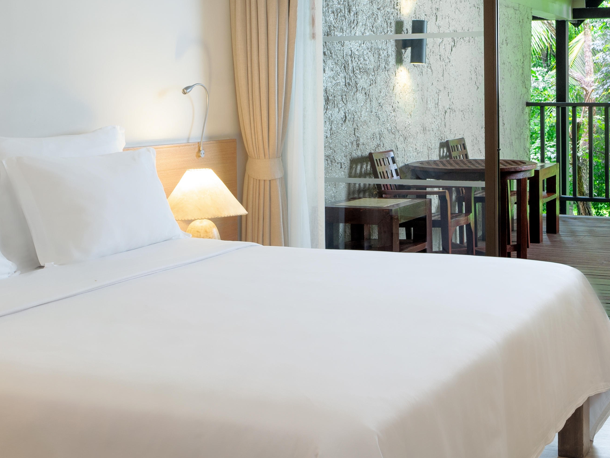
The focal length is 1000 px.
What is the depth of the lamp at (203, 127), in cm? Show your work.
Edge pixels: (188, 86), (204, 157)
True span: about 34.4 cm
Span in pixels = sqrt((204 - 188)^2 + (157 - 86)^2) = 73 px
Distance = focal length * true span / span in pixels = 1000 * 34.4 / 73 = 471.2 cm
